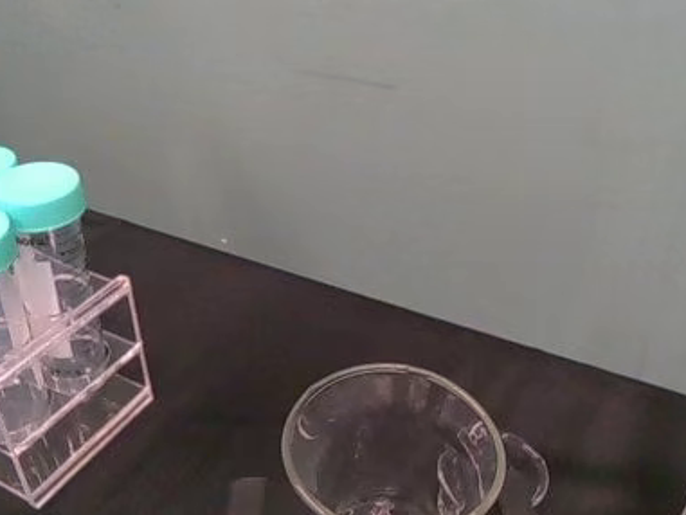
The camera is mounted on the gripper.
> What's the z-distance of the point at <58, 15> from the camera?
90.1 centimetres
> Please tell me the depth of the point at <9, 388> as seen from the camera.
27.4 centimetres
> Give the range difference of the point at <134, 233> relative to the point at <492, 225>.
-32.1 centimetres
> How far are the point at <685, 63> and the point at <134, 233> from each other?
48.3 centimetres
